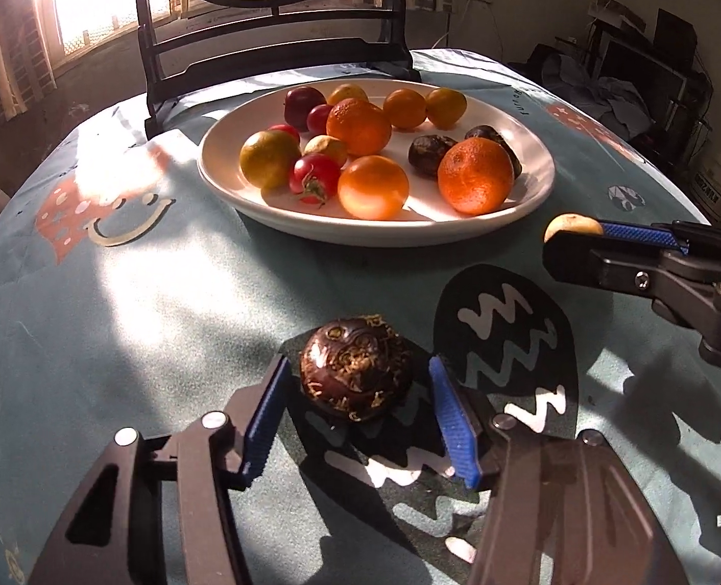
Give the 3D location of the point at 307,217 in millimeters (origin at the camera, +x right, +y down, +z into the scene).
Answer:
(-22, -31, 124)

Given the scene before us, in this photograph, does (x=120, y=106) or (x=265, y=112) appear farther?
(x=120, y=106)

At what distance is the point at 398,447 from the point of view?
4.27 inches

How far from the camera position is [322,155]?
0.162 metres

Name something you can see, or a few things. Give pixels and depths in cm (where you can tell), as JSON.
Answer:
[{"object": "desk", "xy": [165, 283], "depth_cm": 14.6}, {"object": "plate", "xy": [537, 181]}, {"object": "dark passion fruit", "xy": [357, 375], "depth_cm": 10.4}]

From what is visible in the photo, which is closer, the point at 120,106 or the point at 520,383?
the point at 520,383

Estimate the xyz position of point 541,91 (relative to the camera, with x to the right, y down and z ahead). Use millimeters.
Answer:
(295, -322, 369)

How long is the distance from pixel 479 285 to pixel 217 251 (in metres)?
0.141

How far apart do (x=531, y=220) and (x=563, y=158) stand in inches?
4.95

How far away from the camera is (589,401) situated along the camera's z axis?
114 mm

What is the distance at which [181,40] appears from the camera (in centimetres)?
24.6

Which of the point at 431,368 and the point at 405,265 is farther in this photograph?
the point at 405,265

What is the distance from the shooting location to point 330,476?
101 millimetres

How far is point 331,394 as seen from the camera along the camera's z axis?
103 millimetres

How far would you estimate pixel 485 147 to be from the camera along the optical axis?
0.480 ft

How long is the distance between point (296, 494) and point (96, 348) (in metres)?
0.124

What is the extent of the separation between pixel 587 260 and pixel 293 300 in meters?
0.123

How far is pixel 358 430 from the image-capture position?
0.112 m
